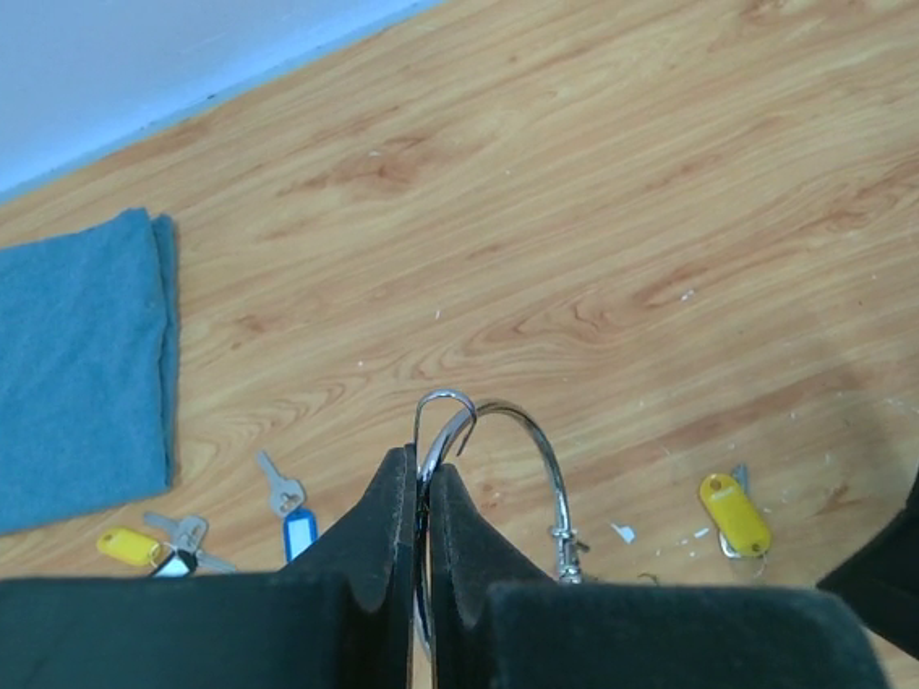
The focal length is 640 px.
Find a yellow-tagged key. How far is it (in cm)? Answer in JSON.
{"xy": [725, 498], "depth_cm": 35.8}
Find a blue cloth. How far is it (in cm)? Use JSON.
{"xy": [65, 357], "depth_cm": 49.3}
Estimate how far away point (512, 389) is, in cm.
41.5
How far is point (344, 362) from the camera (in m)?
0.453
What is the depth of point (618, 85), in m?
0.483
